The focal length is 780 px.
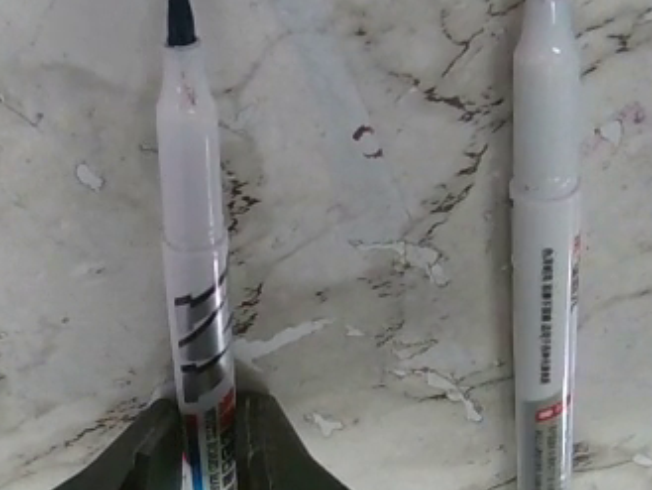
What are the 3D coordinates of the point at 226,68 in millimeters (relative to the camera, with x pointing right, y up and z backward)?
(-13, 23, -104)

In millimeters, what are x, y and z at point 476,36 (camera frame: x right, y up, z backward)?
(19, 27, -106)

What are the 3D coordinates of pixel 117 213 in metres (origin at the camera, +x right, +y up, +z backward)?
(-0.031, 0.005, -0.115)

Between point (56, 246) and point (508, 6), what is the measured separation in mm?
73

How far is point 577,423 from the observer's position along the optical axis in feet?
0.532

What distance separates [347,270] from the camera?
12.9 cm

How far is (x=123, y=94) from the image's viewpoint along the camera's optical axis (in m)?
0.104

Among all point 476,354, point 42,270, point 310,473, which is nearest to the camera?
point 310,473

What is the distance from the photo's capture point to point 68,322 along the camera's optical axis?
12.7 centimetres

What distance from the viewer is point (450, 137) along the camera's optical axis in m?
0.115

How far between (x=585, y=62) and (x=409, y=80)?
2.4 centimetres

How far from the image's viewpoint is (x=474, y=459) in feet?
0.543

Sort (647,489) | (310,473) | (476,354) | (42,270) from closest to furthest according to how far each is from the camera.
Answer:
(310,473) → (42,270) → (476,354) → (647,489)

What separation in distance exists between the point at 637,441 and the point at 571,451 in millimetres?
17

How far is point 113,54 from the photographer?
3.95 inches

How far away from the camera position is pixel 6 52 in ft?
0.322

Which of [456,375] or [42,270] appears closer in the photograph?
[42,270]

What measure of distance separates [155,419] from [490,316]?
0.199 ft

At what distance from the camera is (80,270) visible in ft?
0.398

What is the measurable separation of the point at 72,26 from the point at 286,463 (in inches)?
2.47

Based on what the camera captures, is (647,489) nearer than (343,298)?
No

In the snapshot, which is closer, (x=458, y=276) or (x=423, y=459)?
(x=458, y=276)

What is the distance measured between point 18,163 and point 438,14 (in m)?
0.061
